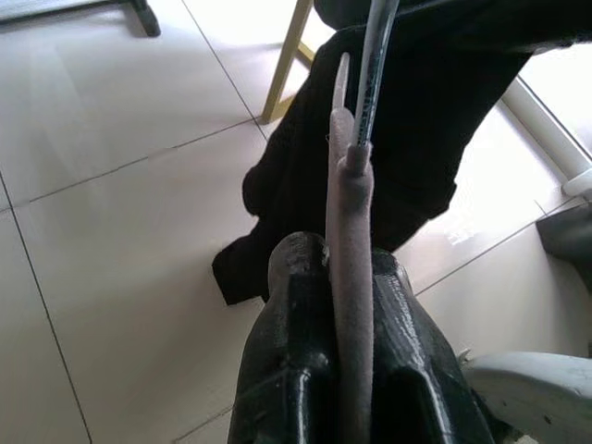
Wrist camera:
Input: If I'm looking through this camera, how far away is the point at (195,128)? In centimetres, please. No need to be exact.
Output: 89
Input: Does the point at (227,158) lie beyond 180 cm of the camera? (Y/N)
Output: N.
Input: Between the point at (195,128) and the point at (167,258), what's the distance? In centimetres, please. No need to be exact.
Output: 33
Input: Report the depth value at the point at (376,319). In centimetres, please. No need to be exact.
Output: 6
